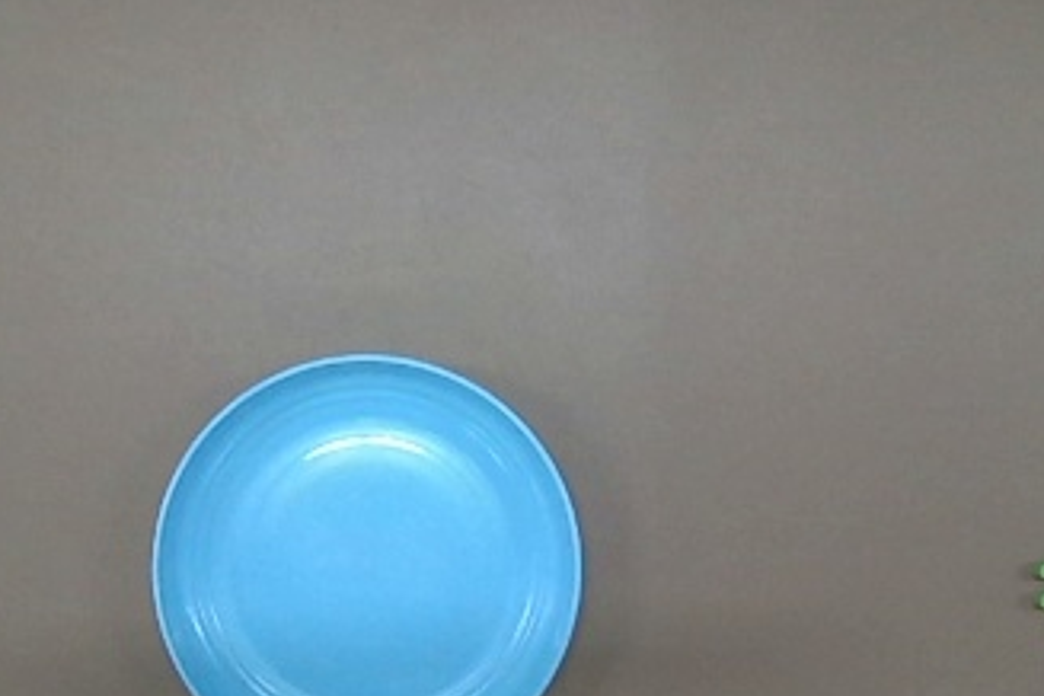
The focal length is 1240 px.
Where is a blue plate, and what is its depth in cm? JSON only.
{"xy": [368, 566], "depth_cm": 58.6}
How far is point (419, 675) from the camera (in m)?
0.583
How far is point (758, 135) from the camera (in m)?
0.595
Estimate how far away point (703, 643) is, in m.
0.591
